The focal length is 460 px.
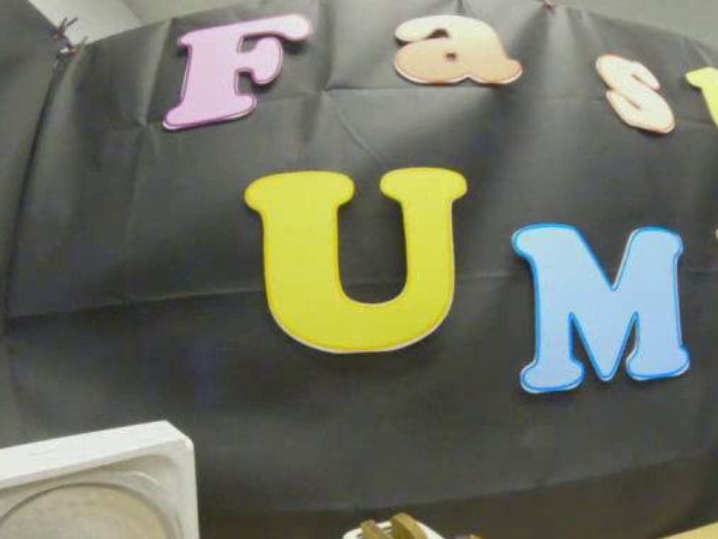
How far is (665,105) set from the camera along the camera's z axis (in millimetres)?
798

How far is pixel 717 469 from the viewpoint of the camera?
648mm

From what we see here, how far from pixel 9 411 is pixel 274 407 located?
52.9 centimetres

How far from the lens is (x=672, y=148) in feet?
2.542

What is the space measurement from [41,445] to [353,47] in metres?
0.901

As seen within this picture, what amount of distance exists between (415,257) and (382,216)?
9.6 centimetres

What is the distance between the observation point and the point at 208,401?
686 millimetres

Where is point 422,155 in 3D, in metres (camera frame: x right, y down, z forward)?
(0.110, -0.230, 0.768)

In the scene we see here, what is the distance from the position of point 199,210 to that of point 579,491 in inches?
35.07

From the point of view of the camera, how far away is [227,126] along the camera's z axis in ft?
2.576

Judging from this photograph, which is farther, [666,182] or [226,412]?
[666,182]

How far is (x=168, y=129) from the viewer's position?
2.605 ft

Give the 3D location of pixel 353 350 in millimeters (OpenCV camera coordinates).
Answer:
(-9, 145, 701)

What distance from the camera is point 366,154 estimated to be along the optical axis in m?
0.769

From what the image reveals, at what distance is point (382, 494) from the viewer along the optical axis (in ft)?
2.166

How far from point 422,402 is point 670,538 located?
67.7 cm

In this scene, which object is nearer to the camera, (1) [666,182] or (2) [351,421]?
(2) [351,421]

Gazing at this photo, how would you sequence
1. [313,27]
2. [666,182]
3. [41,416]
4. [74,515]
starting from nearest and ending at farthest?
[74,515]
[41,416]
[666,182]
[313,27]

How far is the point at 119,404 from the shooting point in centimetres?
68.1

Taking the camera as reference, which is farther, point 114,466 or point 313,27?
point 313,27

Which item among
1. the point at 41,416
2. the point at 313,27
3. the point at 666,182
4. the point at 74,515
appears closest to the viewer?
the point at 74,515

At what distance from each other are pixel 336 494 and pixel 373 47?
0.960m

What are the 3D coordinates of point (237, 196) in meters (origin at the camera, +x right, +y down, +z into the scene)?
(-0.206, -0.148, 0.753)
